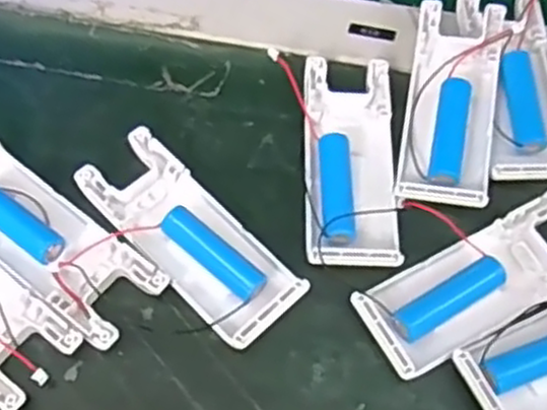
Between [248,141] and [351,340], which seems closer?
[351,340]

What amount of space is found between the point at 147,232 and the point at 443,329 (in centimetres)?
12.8

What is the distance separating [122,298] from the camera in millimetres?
308

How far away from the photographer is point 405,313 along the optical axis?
0.302 meters

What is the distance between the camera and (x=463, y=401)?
29.5cm

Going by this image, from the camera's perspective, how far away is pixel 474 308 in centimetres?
31.2

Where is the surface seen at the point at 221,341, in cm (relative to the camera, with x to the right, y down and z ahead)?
(-2.1, 5.4, 29.8)

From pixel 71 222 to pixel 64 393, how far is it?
72mm

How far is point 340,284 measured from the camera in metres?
0.311

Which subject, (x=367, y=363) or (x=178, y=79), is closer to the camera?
(x=367, y=363)

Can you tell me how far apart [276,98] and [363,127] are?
0.044m

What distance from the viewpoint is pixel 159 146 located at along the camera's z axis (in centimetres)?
33.1

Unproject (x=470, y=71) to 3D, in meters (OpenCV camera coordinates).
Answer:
(0.093, -0.063, 0.359)

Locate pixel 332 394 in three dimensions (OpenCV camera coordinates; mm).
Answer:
(23, 74, 295)

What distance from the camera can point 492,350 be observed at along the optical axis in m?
0.295

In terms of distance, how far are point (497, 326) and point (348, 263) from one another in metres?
0.065

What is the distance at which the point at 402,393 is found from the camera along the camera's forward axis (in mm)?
297

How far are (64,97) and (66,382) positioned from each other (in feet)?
0.444

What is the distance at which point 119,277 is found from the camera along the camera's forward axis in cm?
30.9

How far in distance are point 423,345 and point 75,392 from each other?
0.138 m

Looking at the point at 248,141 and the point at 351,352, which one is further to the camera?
the point at 248,141
